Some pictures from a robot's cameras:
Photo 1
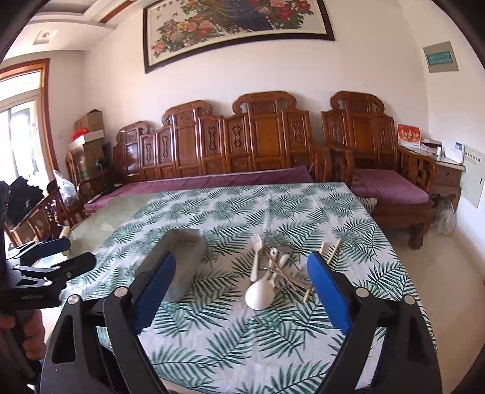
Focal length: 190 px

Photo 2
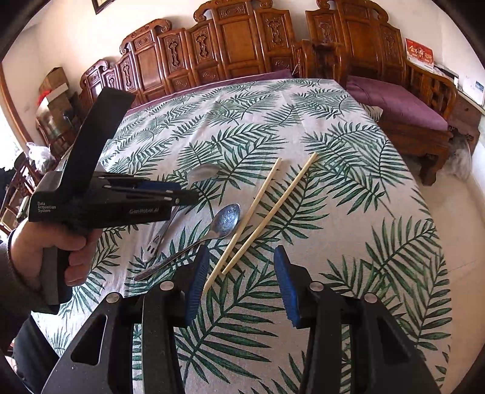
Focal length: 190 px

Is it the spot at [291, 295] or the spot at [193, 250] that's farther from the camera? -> spot at [193, 250]
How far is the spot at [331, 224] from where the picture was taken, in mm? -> 171
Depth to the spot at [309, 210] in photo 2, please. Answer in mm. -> 188
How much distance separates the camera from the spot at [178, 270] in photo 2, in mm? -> 91
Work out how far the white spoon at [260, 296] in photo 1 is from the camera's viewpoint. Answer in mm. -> 312
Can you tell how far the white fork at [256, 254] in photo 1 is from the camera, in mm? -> 440
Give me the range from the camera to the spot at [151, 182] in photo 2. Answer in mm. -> 208
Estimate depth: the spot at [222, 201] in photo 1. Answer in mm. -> 766
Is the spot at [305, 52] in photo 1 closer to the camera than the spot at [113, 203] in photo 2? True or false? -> False
